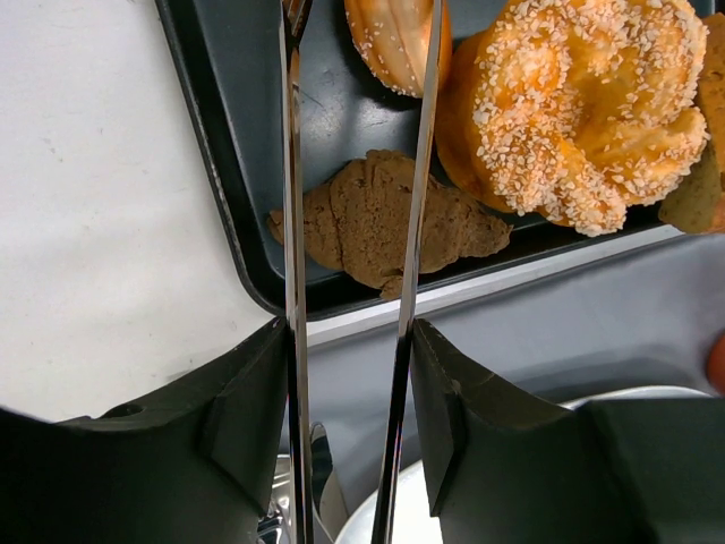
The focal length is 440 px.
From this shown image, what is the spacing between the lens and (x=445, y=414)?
78mm

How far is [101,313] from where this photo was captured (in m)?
0.249

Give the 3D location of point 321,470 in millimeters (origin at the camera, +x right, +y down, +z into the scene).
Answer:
(-29, 127, 291)

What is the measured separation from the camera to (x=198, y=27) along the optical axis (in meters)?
0.226

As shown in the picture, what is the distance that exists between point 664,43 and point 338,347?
220 millimetres

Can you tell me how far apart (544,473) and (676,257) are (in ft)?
1.083

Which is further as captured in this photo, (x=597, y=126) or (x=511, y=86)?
(x=597, y=126)

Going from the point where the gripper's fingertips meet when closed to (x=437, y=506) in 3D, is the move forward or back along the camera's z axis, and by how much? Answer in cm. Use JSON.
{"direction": "back", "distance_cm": 6.0}

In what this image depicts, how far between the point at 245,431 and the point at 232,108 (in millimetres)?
197

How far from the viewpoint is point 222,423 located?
78 mm

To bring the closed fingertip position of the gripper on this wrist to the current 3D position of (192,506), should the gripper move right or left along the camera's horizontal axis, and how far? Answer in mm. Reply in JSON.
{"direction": "left", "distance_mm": 21}

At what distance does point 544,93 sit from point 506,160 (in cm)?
3.1

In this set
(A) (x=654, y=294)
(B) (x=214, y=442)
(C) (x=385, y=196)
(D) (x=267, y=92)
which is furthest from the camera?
(A) (x=654, y=294)

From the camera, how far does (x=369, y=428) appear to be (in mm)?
291

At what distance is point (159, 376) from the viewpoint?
26.4 cm

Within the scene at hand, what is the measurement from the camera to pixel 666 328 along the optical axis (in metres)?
0.317

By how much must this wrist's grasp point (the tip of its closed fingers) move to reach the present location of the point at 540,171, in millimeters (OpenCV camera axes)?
(85, -64, 50)

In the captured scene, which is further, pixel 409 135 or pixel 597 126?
pixel 409 135

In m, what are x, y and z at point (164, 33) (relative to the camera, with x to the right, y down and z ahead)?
(-0.094, -0.114, 0.205)

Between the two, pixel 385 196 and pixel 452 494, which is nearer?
pixel 452 494

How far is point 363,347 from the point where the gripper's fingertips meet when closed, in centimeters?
12.8

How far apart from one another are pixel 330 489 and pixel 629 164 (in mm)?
260

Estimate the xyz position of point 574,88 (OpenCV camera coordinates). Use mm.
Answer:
(106, -95, 222)

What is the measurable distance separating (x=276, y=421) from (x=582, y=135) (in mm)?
206

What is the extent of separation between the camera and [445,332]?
0.926 feet

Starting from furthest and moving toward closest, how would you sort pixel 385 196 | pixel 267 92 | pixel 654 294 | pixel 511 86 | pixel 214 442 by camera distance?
pixel 654 294
pixel 267 92
pixel 385 196
pixel 511 86
pixel 214 442

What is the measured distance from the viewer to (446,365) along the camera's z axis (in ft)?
0.324
